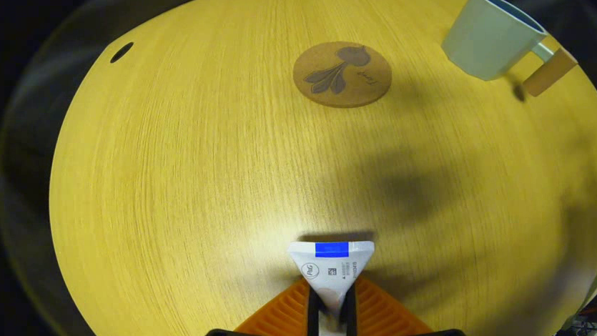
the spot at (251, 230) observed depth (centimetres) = 15
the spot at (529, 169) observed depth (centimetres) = 13
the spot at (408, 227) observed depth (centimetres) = 14
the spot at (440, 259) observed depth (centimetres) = 13
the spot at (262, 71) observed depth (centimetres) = 19
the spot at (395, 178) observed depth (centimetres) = 15
